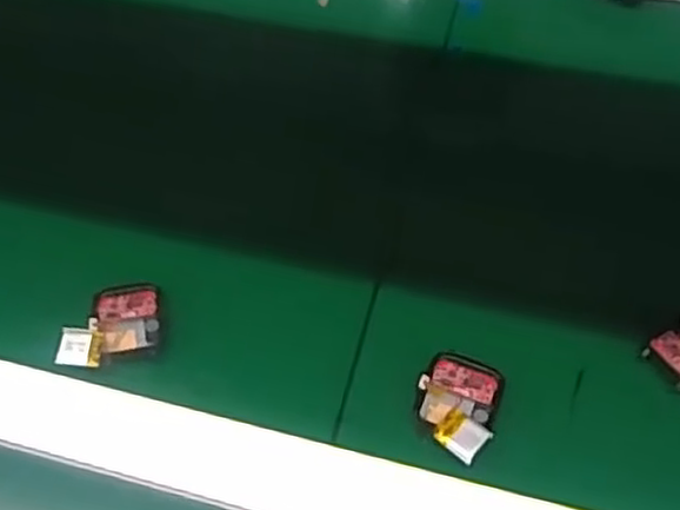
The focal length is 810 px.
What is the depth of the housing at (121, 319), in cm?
42.1
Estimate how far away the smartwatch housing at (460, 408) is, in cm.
38.5
